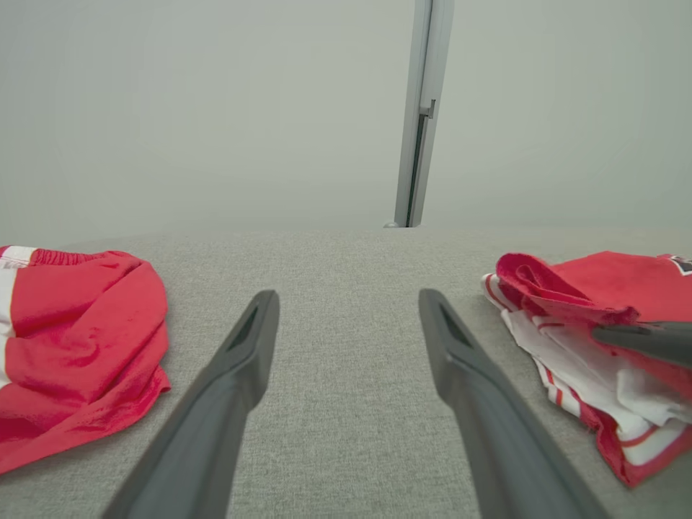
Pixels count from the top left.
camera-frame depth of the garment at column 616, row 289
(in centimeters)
25.8 cm
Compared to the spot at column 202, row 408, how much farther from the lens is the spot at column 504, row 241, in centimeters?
37.8 cm
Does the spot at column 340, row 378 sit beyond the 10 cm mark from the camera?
Yep
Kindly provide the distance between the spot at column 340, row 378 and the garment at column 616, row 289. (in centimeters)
21.8 cm
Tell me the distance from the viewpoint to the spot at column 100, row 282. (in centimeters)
27.5 cm
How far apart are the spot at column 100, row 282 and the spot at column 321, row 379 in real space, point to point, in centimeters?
18.9 cm
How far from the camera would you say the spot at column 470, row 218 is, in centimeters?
82.4 cm
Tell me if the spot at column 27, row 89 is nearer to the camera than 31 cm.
Nope
